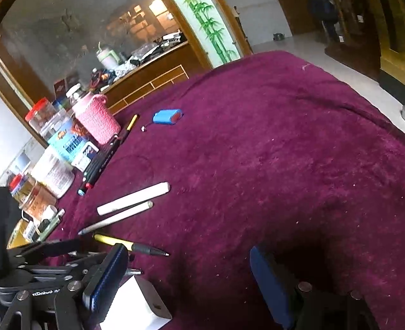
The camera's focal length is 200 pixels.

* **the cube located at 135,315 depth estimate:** 10.9 cm
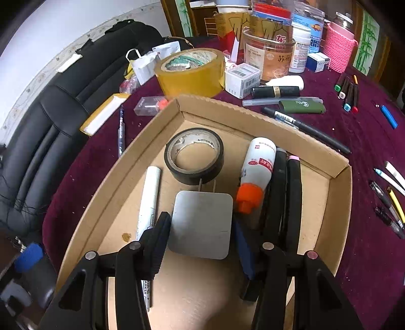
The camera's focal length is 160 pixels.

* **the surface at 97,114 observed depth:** 73.4 cm
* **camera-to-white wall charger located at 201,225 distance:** 10.9 cm
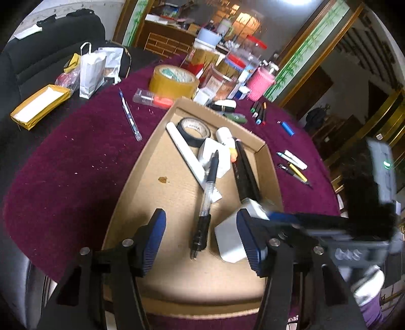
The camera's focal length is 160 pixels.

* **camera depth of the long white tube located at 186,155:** 22.0 cm
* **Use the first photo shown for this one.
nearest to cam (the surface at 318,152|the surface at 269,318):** the surface at 269,318
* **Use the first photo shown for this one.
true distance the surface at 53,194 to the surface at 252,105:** 50.0 cm
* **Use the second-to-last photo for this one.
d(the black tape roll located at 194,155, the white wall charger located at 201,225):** 7.9 cm
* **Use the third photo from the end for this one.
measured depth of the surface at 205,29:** 101.6 cm
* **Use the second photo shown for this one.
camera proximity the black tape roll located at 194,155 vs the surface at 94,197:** the surface at 94,197
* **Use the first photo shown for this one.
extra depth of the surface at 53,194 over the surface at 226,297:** 27.5 cm
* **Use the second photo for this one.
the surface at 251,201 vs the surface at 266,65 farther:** the surface at 266,65
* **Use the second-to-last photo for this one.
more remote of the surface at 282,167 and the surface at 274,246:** the surface at 282,167
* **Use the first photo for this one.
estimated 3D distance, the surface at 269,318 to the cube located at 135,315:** 9.9 cm
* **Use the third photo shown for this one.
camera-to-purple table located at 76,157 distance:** 15.2 cm
